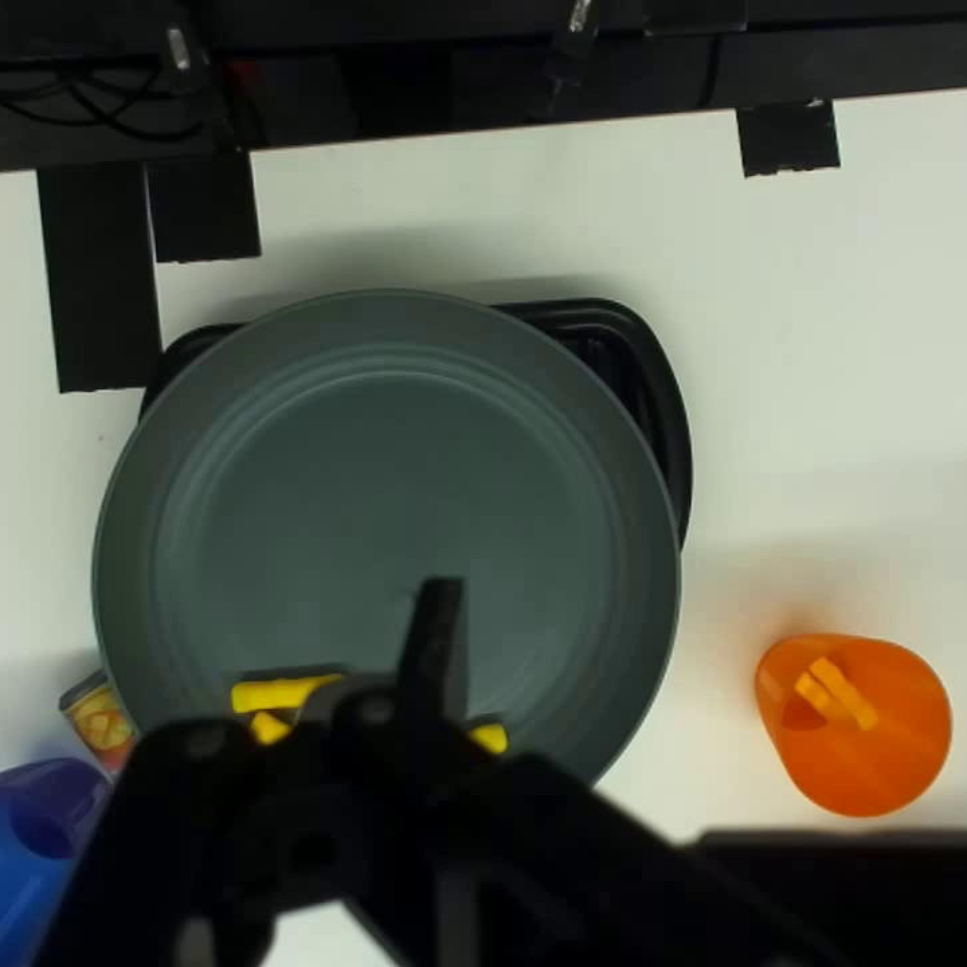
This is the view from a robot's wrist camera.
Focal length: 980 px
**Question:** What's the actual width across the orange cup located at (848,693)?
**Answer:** Close to 0.077 m.

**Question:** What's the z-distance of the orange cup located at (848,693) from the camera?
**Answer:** Somewhere near 0.419 m.

